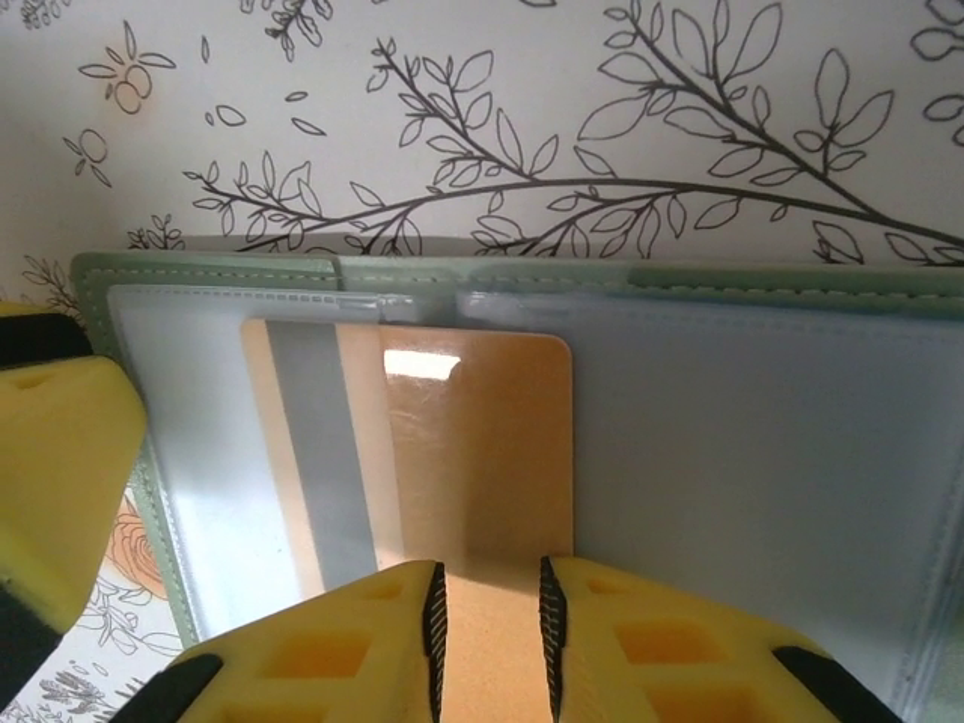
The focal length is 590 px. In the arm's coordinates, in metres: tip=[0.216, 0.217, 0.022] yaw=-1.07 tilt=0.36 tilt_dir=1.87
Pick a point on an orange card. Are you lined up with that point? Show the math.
Orange card: at (467, 437)
Spot straight below the gripper: (504, 562)
Error right in the image ≈ -0.006 m
Error up in the image ≈ 0.023 m
Image right, in the arm's axes = (cos(yaw), sin(yaw)) = (cos(-1.07), sin(-1.07)) = (0.480, -0.877)
Image up, in the arm's axes = (-sin(yaw), cos(yaw)) = (0.877, 0.480)
Move = error right × image right + error up × image up = -0.006 × (0.480, -0.877) + 0.023 × (0.877, 0.480) = (0.017, 0.016) m
Goal = tip + move = (0.216, 0.217) + (0.017, 0.016) = (0.233, 0.233) m
Length of the move = √(0.017² + 0.016²) = 0.023 m
Lined up (within 0.02 m)? 0.023 ≥ 0.02, so no
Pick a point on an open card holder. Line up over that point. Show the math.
Open card holder: at (753, 280)
Spot straight below the gripper: (504, 562)
Error right in the image ≈ 0.033 m
Error up in the image ≈ 0.049 m
Image right, in the arm's axes = (cos(yaw), sin(yaw)) = (cos(-1.07), sin(-1.07)) = (0.480, -0.877)
Image up, in the arm's axes = (-sin(yaw), cos(yaw)) = (0.877, 0.480)
Move = error right × image right + error up × image up = 0.033 × (0.480, -0.877) + 0.049 × (0.877, 0.480) = (0.059, -0.005) m
Goal = tip + move = (0.216, 0.217) + (0.059, -0.005) = (0.275, 0.212) m
Length of the move = √(0.059² + (-0.005)²) = 0.059 m
Lined up to begin with (within 0.02 m)? 0.059 ≥ 0.02, so no
